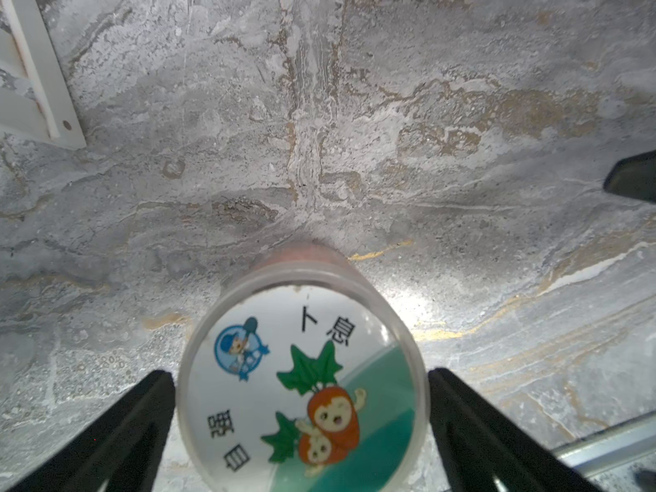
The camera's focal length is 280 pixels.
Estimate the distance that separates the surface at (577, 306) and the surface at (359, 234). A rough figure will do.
The surface at (577, 306) and the surface at (359, 234) are 14 centimeters apart.
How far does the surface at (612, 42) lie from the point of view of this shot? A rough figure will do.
The camera is separated from the surface at (612, 42) by 18 centimeters.
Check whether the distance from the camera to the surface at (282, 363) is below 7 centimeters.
no
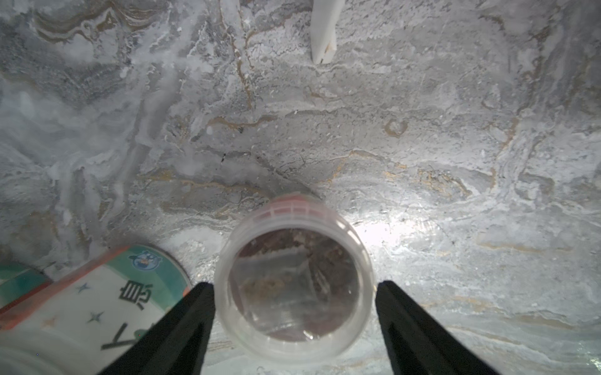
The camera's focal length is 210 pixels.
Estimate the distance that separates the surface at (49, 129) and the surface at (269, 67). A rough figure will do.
The surface at (49, 129) and the surface at (269, 67) are 16 centimeters apart.
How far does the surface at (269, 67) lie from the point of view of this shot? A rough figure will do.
The camera is separated from the surface at (269, 67) by 13 centimeters.
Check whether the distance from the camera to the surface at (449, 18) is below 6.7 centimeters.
no
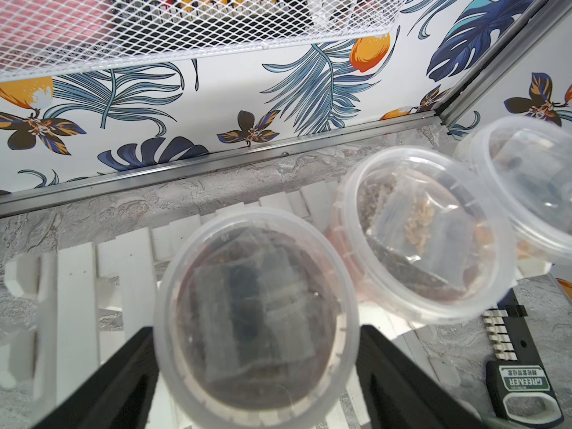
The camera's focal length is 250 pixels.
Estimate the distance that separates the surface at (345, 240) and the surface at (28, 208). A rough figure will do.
The surface at (345, 240) and the surface at (28, 208) are 56 centimeters apart.
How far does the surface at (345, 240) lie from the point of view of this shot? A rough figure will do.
The camera is separated from the surface at (345, 240) by 10 centimeters.
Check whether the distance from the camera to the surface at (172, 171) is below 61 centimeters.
yes
